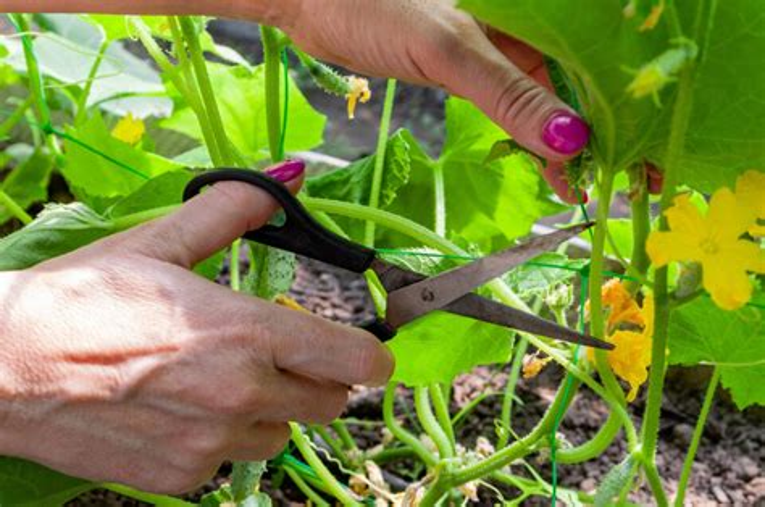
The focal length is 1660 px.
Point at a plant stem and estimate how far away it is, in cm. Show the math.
Position in the image: (599, 283)
Edges: (601, 170), (622, 404)
Span in the image = √((622 − 601)² + (404 − 170)²) = 235 px
Physical span ≈ 8.1 cm
Distance from the camera = focal length × physical span ÷ span in the image = 1660 × 8.1 ÷ 235 = 57.2 cm
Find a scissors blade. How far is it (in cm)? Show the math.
Position in the image: (467, 278)
Edges: (388, 314), (591, 223)
Span in the image = √((591 − 388)² + (314 − 223)²) = 222 px
Physical span ≈ 8.0 cm
Distance from the camera = focal length × physical span ÷ span in the image = 1660 × 8.0 ÷ 222 = 59.8 cm
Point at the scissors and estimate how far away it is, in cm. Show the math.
Position in the image: (404, 281)
Edges: (184, 194), (610, 346)
Span in the image = √((610 − 184)² + (346 − 194)²) = 452 px
Physical span ≈ 16.5 cm
Distance from the camera = focal length × physical span ÷ span in the image = 1660 × 16.5 ÷ 452 = 60.6 cm
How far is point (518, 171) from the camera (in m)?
0.859
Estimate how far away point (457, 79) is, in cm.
60.7
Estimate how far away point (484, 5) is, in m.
0.489
